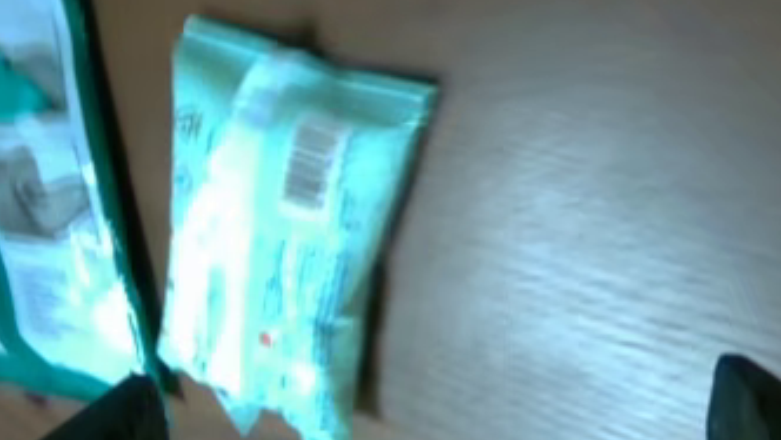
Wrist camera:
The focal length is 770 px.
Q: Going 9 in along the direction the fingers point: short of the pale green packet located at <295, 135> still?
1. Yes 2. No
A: 2
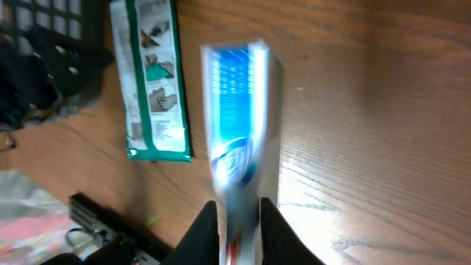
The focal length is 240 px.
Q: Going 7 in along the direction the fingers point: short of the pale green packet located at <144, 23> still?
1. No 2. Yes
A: 2
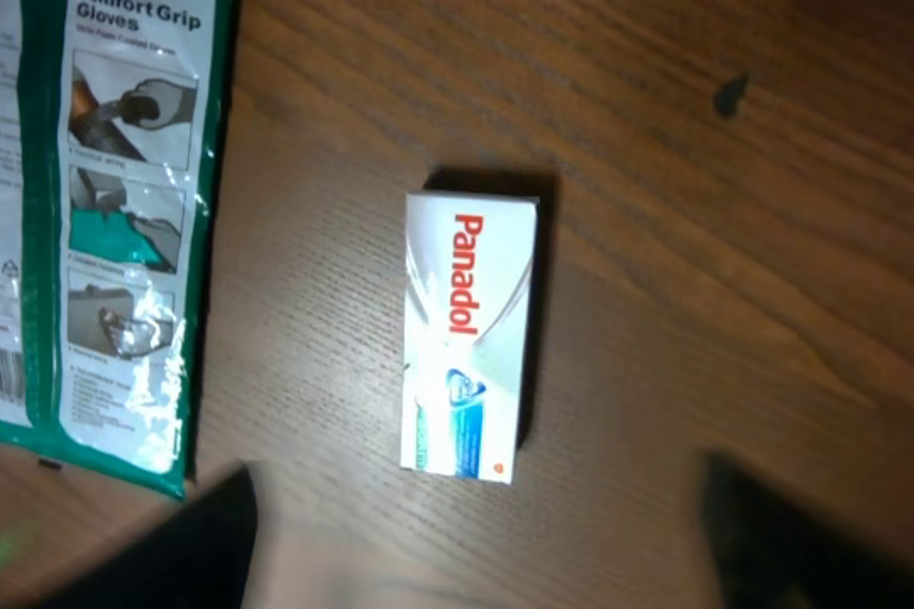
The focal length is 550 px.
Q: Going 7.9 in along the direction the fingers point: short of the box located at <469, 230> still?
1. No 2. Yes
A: 1
